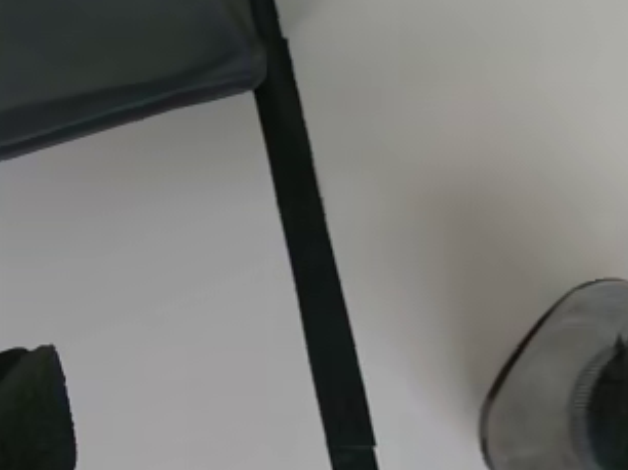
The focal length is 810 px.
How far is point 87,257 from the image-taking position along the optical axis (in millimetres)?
355

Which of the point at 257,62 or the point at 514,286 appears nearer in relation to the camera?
the point at 514,286

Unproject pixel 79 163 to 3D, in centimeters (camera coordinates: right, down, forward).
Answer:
(-10.1, -3.0, 36.6)

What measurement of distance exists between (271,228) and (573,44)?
0.493 feet

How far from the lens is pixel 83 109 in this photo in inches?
13.76

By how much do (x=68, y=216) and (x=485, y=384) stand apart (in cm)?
19.1

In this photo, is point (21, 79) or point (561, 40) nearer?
point (21, 79)

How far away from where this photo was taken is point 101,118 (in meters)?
0.357

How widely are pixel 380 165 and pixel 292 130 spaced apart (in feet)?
0.135

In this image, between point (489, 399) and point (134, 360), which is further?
point (134, 360)

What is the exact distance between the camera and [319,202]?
344mm

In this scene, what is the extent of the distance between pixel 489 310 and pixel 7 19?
0.201 metres

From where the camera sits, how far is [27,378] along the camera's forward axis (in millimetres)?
108

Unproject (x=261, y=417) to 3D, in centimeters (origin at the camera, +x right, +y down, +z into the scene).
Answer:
(-2.1, 7.5, 32.8)

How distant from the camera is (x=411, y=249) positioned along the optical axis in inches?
13.12

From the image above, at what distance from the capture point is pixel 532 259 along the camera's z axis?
324 millimetres

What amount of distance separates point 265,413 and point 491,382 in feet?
0.304

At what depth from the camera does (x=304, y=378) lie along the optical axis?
12.95 inches

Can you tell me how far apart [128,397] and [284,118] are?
0.442 feet

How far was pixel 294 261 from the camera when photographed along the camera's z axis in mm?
340

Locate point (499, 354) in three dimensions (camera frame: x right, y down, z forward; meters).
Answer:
(0.075, 0.048, 0.318)
